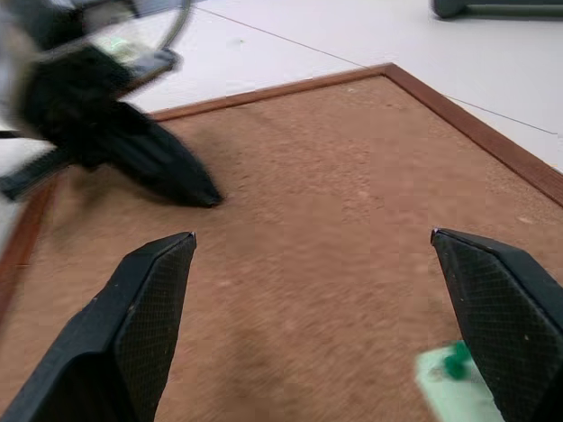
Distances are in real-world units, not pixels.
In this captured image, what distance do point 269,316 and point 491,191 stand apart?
129mm

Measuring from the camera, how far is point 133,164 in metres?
0.180

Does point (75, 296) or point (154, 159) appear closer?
point (75, 296)

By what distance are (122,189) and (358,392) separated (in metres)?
0.175

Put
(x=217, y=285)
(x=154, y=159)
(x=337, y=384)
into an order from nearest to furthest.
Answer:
(x=337, y=384) → (x=217, y=285) → (x=154, y=159)

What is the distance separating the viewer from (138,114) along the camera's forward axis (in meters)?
0.190

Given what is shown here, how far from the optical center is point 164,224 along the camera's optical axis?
0.187 m

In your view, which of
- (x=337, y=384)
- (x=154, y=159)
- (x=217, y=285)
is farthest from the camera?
(x=154, y=159)

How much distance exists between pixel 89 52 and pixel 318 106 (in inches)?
6.17

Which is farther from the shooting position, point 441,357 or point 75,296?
point 75,296

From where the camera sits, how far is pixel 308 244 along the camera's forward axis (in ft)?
0.540

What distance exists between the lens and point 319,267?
0.154 meters

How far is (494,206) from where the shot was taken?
0.171 m

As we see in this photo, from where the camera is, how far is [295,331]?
0.434ft

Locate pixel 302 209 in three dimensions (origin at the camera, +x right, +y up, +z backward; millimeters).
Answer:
(11, 1, -183)

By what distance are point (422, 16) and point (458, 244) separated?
45.5 cm

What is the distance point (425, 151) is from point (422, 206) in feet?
0.164

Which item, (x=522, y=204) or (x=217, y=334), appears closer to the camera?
(x=217, y=334)

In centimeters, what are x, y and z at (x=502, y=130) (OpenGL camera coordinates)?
(14.7, 5.4, -23.4)

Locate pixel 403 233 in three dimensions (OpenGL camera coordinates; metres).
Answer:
(0.056, -0.011, -0.164)

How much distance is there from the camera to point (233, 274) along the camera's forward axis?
15.6 centimetres

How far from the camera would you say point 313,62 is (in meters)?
0.364

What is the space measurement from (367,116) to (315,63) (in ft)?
0.472
